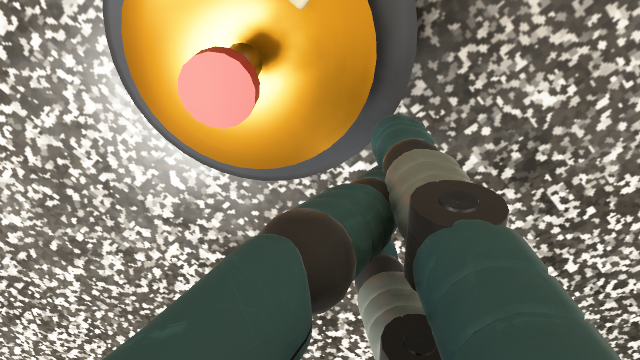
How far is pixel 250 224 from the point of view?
0.284 metres

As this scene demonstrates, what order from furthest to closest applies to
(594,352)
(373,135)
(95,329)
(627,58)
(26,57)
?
(95,329)
(26,57)
(627,58)
(373,135)
(594,352)

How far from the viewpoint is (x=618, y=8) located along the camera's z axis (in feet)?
0.670

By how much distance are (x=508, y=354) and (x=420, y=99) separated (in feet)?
0.654

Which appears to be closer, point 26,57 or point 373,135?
point 373,135

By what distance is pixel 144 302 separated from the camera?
0.329 metres

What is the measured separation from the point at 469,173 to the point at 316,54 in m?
0.135

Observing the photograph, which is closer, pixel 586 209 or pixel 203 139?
pixel 203 139

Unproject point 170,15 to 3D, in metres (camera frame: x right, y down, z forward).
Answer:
(-0.060, -0.066, 0.165)

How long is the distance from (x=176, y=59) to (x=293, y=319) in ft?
0.478

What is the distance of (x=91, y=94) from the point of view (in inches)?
9.63

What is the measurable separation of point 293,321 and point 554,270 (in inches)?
11.25

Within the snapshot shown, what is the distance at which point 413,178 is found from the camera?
8.9 centimetres

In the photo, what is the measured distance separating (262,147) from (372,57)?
64 mm

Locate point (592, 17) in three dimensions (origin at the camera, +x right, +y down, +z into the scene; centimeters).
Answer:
(13.6, -8.1, 20.7)

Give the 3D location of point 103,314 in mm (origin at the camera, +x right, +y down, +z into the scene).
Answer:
(-177, 110, 339)

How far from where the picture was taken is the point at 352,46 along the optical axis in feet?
0.555

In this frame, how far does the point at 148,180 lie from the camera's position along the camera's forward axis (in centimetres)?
27.2

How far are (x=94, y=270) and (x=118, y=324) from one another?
59 mm

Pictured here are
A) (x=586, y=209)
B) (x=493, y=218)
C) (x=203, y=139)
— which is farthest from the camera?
(x=586, y=209)

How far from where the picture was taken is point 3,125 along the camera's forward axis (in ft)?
0.849

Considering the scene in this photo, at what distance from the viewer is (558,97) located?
0.747ft

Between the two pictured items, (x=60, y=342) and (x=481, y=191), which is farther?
(x=60, y=342)
